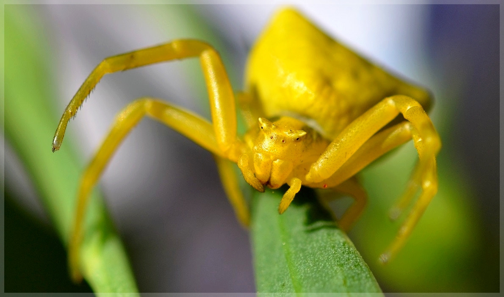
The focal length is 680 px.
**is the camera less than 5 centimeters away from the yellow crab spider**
yep

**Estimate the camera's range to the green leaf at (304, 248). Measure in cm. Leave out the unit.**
2.5

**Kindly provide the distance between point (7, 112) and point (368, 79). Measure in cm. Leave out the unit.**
1.8

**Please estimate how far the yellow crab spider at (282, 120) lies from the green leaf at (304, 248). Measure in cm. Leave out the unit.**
0.6

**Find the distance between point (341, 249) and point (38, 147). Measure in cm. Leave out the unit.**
1.7

